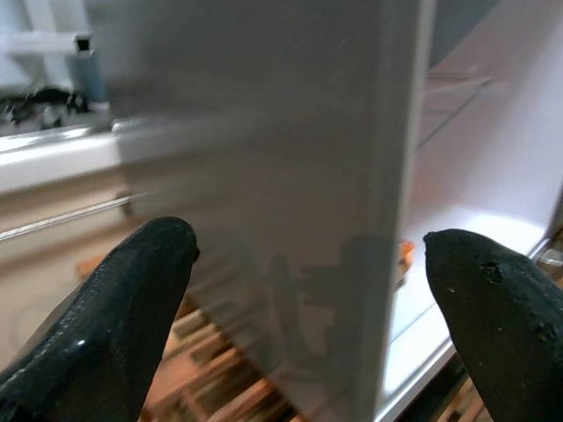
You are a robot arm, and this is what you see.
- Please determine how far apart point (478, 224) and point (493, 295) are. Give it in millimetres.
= 449
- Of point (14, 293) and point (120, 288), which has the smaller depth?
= point (120, 288)
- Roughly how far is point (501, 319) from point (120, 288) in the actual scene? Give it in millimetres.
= 72
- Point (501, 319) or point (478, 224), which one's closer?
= point (501, 319)
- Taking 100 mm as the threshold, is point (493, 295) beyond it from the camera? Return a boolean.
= false
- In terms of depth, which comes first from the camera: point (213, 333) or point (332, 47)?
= point (332, 47)
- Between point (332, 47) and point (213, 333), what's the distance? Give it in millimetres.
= 311
